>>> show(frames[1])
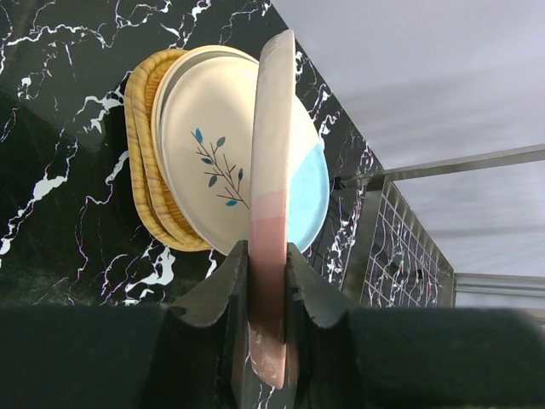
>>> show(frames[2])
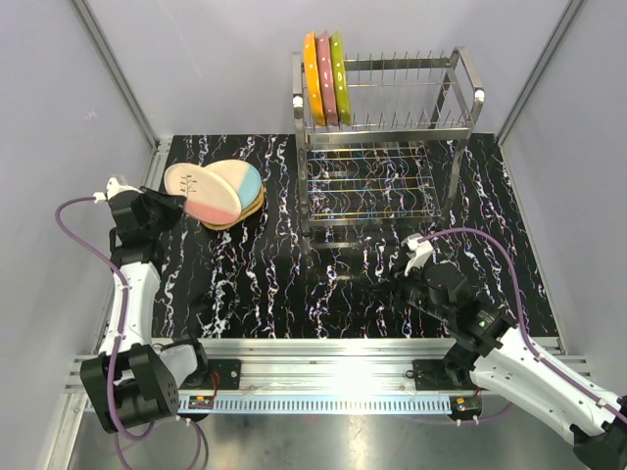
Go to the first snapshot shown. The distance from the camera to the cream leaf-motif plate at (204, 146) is 28 cm.
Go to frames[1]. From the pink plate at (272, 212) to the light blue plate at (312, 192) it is 25 cm.
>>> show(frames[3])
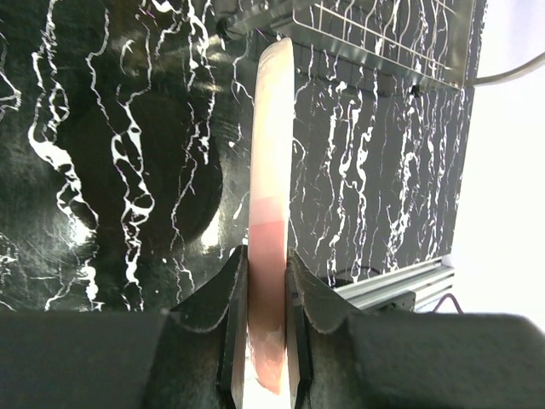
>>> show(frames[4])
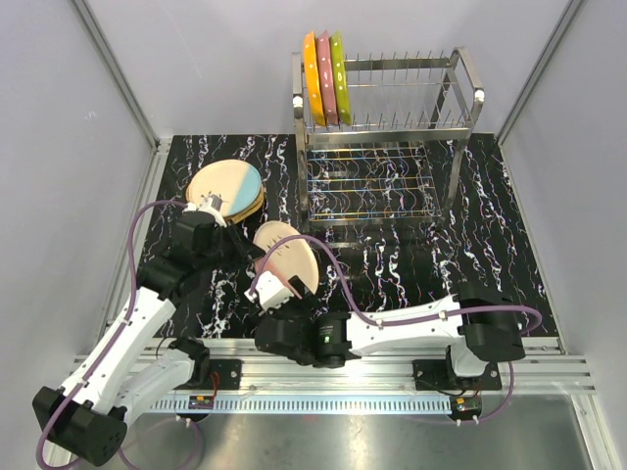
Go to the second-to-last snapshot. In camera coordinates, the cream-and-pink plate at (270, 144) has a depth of 12 cm.
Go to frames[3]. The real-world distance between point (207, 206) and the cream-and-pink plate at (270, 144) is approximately 22 cm.
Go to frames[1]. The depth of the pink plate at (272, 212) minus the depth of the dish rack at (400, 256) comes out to -60 cm.
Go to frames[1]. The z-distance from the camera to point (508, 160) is 40 cm.
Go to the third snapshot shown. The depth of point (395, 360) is 3 cm.
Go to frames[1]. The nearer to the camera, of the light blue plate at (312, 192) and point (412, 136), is the light blue plate at (312, 192).
